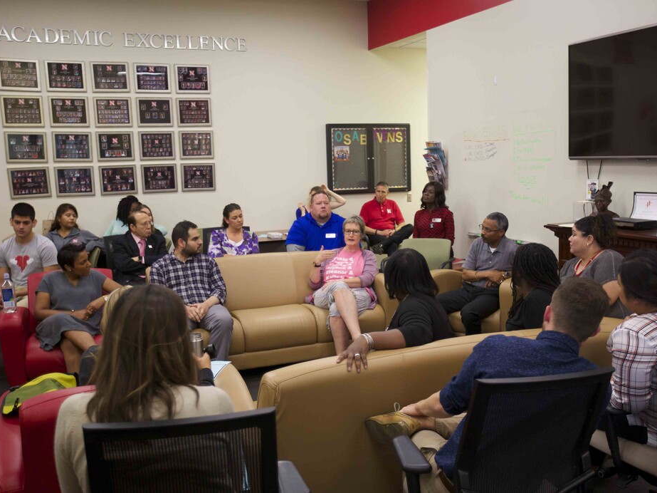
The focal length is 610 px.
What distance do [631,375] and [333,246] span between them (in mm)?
3863

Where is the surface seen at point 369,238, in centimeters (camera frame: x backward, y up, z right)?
(-769, 10, 52)

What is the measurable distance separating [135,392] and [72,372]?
115 inches

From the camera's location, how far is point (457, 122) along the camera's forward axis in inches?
259

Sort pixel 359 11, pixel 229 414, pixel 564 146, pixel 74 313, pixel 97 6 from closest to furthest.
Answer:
pixel 229 414, pixel 74 313, pixel 564 146, pixel 97 6, pixel 359 11

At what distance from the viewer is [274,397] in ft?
7.00

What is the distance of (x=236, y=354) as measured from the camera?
15.0 ft

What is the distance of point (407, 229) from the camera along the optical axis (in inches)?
289

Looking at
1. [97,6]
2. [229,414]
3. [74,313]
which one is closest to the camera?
[229,414]

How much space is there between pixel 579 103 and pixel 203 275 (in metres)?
3.34

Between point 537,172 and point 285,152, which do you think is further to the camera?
point 285,152

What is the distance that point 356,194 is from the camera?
8339 mm

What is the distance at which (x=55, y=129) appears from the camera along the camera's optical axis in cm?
683

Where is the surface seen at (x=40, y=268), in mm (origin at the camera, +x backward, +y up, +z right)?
(-5475, -193, -2562)

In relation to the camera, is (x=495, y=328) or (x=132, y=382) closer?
(x=132, y=382)

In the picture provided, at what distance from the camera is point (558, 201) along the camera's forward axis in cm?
534

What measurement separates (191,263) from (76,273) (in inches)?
32.0

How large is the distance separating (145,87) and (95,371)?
611cm

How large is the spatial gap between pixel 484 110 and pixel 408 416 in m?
4.64

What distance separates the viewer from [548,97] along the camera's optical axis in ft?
17.6

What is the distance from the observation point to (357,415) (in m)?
2.24

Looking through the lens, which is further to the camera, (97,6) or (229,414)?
(97,6)

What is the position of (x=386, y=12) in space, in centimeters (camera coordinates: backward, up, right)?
(-776, 298, 75)
